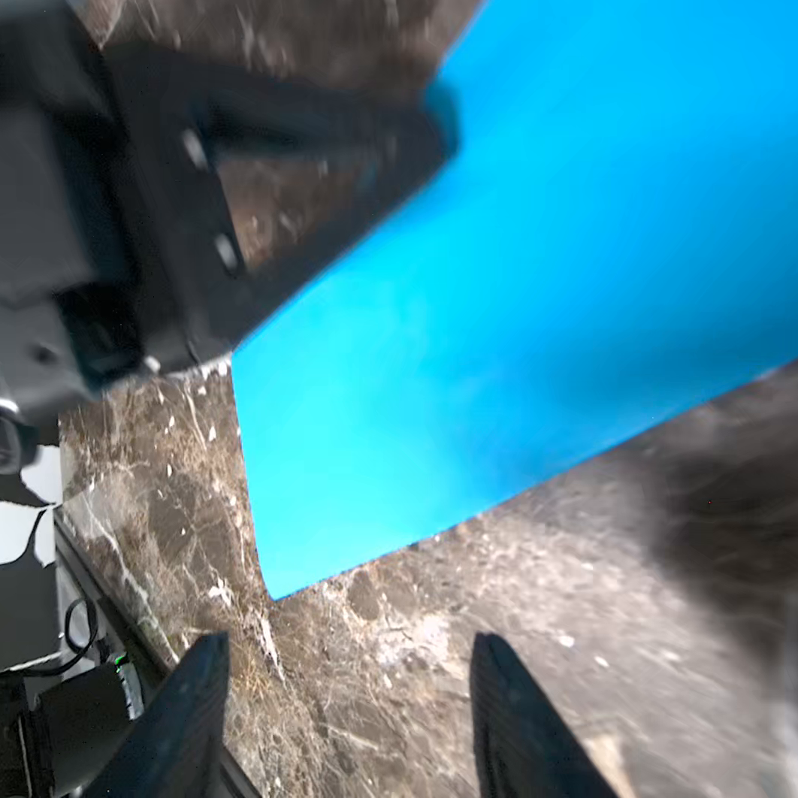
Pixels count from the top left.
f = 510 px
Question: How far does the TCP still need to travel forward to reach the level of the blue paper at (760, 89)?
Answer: 1.5 inches or so.

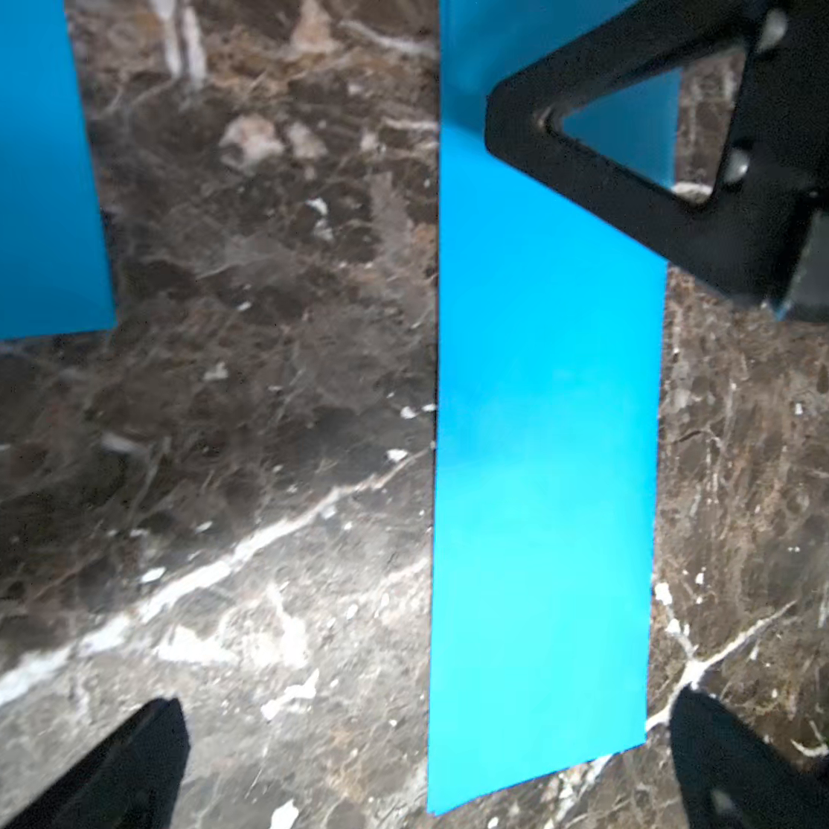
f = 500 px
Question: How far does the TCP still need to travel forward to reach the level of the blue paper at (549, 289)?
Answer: 5.1 inches or so.

